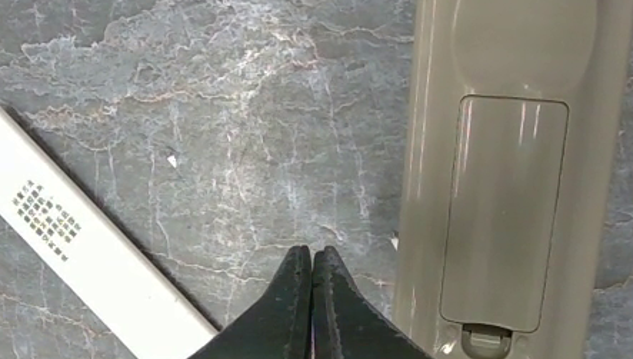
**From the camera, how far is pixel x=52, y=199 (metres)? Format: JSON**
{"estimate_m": 0.198}

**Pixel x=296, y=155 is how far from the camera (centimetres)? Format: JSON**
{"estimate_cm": 17.9}

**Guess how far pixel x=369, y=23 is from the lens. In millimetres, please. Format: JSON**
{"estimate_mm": 166}

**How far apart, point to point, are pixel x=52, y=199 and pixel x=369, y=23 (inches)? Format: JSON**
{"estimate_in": 4.5}

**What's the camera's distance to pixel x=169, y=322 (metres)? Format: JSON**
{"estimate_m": 0.197}

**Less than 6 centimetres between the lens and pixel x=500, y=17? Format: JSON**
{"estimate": false}

